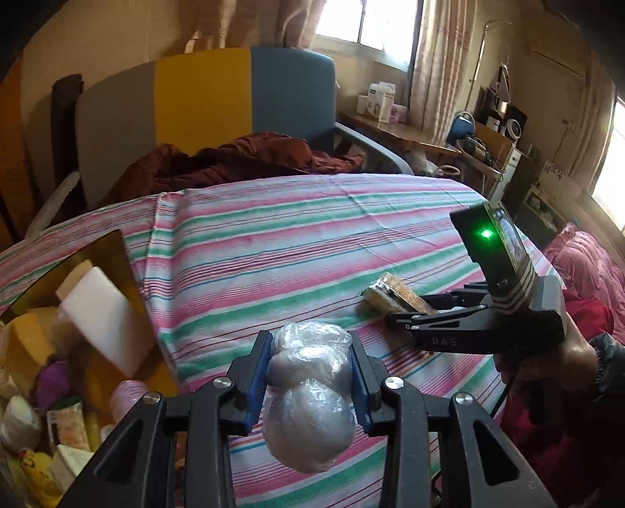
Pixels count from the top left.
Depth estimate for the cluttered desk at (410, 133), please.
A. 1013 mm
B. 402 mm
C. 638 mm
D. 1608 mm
A

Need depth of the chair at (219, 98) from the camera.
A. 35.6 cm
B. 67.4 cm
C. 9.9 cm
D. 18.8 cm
B

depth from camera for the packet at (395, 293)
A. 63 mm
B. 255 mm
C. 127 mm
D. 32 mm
B

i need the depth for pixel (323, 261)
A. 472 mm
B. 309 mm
B

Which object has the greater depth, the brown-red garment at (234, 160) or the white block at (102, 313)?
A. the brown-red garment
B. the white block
A

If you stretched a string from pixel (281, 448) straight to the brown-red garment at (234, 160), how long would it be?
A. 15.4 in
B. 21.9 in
B

